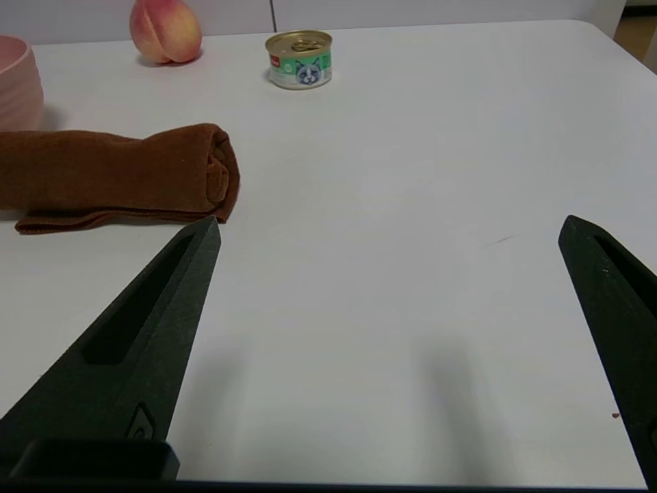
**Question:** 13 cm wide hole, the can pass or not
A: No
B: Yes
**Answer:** B

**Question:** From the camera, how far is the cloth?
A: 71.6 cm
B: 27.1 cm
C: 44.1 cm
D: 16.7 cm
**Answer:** B

